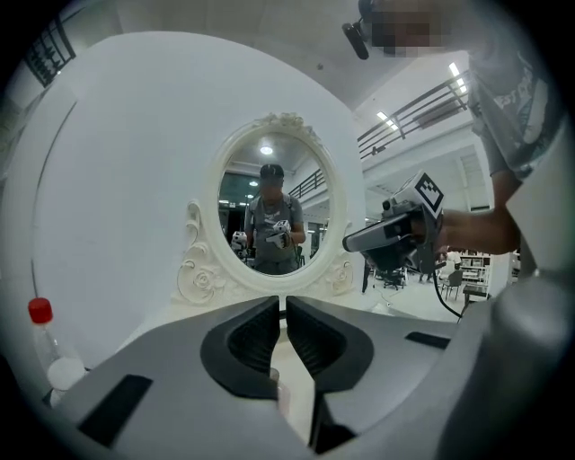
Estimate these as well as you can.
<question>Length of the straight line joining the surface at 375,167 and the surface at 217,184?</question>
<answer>about 310.7 centimetres</answer>
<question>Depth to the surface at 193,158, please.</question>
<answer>about 36.0 centimetres</answer>
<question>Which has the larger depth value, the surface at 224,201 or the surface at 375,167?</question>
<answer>the surface at 375,167</answer>
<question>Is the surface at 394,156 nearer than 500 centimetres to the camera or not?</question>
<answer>yep</answer>
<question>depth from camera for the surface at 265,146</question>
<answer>about 49.1 centimetres</answer>
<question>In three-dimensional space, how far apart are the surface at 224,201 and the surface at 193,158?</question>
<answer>about 17.8 centimetres</answer>
